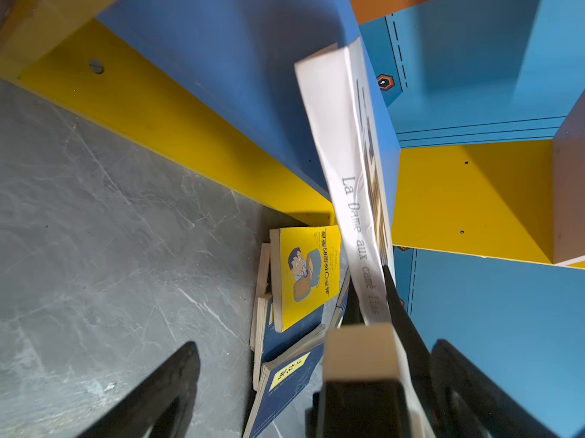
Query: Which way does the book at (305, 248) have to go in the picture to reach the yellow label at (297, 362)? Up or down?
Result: Down.
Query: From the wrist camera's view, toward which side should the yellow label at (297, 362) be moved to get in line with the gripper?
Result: Right.
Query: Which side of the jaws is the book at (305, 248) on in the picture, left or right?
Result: Left.
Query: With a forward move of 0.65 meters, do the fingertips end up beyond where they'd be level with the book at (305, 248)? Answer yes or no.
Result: Yes.
